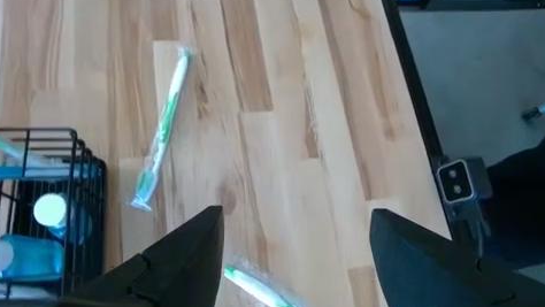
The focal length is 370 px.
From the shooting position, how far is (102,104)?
1.330 feet

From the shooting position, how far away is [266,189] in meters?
0.407

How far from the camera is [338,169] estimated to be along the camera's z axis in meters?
0.431

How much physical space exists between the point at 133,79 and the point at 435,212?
379mm

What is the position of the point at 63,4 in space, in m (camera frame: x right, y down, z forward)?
(-0.247, -0.177, 0.437)

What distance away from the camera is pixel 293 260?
1.268ft

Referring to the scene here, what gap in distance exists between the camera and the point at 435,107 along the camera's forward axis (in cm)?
156.9

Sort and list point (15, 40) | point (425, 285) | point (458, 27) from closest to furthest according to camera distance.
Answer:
point (425, 285), point (15, 40), point (458, 27)

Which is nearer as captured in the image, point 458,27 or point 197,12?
point 197,12

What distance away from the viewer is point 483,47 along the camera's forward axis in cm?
174.3

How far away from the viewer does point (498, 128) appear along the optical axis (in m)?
1.599

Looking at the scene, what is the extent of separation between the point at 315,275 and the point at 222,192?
0.131 m

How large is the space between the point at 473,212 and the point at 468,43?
159.3cm

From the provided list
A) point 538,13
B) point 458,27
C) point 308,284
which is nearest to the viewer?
point 308,284

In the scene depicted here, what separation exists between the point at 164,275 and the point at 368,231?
374 mm

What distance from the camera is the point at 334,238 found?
0.402 metres

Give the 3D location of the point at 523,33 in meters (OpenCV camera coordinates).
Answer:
(1.213, -0.577, 1.830)

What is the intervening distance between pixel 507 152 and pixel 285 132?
4.868 ft

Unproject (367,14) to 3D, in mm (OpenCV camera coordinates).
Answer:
(130, -190, 518)

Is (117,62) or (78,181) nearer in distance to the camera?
(78,181)

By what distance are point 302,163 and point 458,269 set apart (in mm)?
357

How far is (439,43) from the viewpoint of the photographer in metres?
1.699

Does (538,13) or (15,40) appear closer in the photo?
(15,40)
